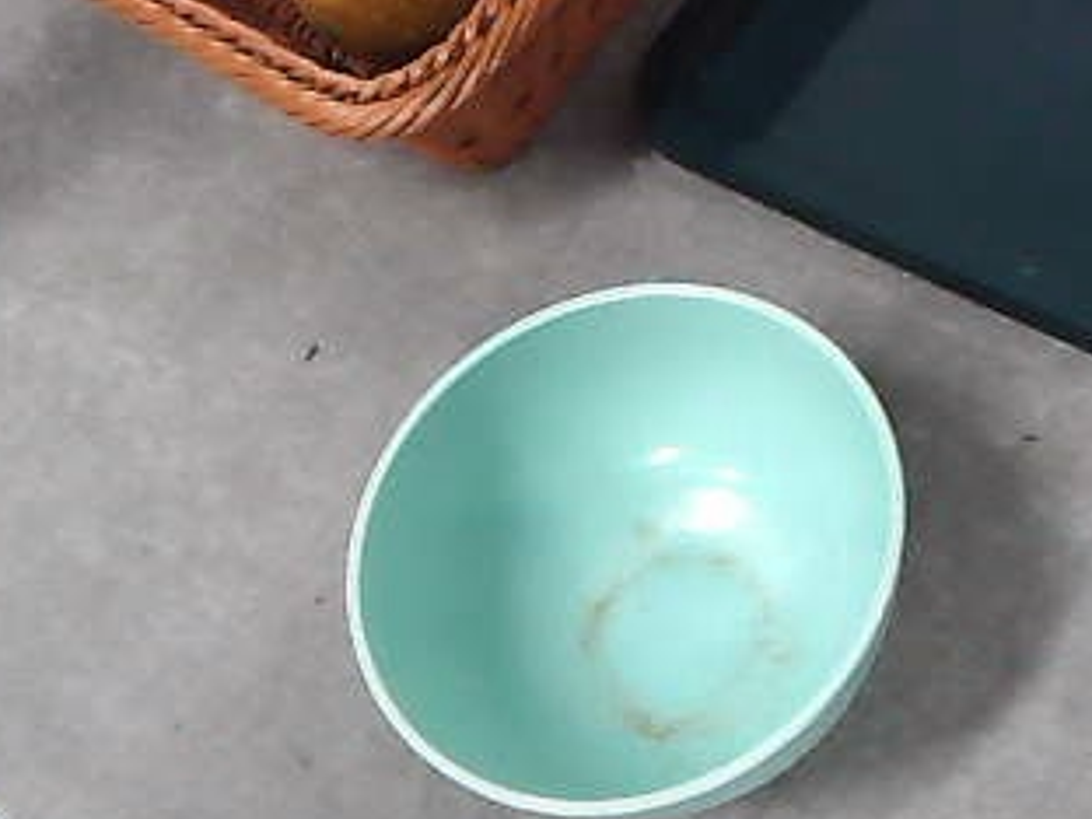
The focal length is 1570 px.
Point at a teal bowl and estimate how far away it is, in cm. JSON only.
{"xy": [624, 558], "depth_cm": 38.1}
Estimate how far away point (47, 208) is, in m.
0.51
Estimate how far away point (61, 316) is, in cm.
48.7
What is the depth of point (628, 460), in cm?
37.7
